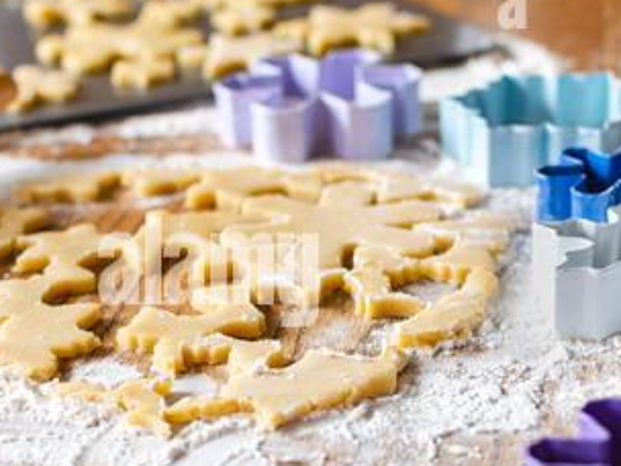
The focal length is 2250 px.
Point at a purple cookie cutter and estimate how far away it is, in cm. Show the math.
Pixel: (319, 107)
Edges: (217, 111), (417, 103)
Span in pixels = sqrt((417 - 217)**2 + (111 - 103)**2) = 200 px
True span ~ 7.6 cm
Distance = focal length * true span / span in pixels = 2250 * 7.6 / 200 = 85.5 cm
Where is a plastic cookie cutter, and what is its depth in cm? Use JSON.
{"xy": [542, 123], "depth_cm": 83.7}
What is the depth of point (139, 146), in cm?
87.4
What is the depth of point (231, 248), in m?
0.76
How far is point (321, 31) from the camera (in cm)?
96.1
